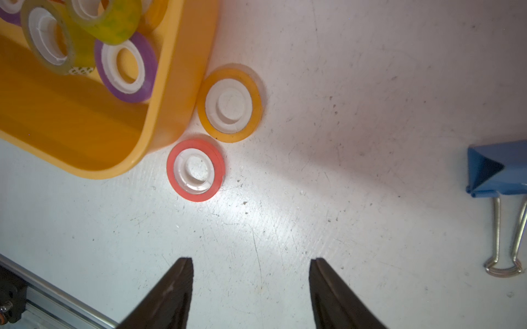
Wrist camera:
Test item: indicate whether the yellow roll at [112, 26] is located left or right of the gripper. left
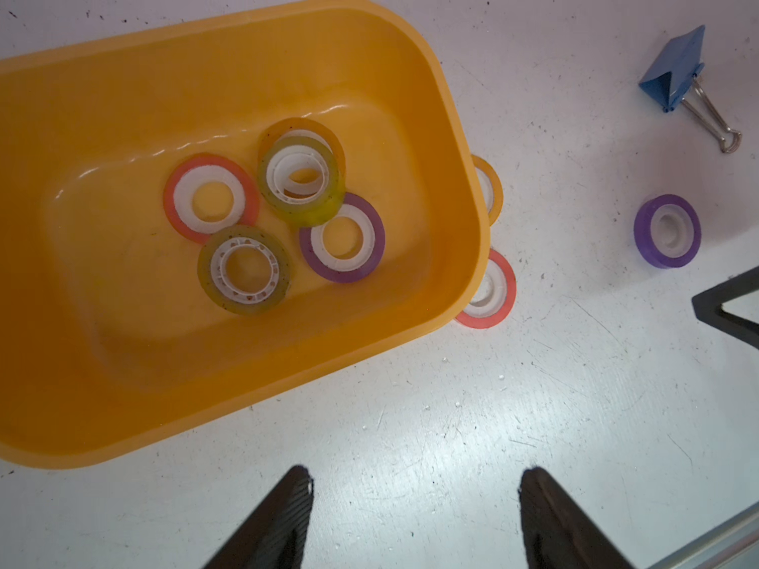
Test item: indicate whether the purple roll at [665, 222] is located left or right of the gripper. right
